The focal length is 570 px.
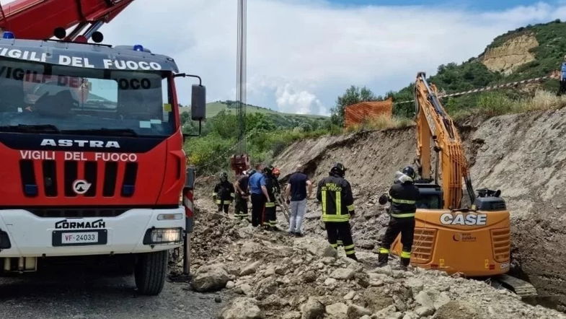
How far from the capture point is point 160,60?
630 cm

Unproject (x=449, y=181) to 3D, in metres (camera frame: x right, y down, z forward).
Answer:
(3.03, 0.40, 10.34)

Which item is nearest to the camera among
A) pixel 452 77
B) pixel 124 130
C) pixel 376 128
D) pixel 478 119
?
pixel 124 130

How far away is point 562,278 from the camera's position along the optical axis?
10469 mm

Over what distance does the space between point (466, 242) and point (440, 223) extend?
54 centimetres

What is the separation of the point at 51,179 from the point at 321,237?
9371 millimetres

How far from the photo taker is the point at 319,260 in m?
7.21

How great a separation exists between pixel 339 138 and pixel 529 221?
11.1m

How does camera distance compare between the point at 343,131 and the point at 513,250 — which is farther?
the point at 343,131

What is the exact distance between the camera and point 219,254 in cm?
909

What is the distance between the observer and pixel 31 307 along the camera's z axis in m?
5.80

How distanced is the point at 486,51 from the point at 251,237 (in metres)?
40.9

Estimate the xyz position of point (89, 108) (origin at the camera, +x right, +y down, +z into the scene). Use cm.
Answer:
(-201, -53, 589)

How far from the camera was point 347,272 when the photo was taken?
6531mm

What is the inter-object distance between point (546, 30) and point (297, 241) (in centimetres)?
4043

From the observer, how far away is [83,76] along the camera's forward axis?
5996 mm

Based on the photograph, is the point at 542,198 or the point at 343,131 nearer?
the point at 542,198

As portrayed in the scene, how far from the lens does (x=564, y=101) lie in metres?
13.9

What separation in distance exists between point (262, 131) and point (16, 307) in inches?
1163

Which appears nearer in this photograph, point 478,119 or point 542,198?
point 542,198

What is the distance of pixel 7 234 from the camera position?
5289mm

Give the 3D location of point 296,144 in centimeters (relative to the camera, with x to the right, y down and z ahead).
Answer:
(63, -68, 2625)

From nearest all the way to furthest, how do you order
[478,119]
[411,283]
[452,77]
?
[411,283], [478,119], [452,77]
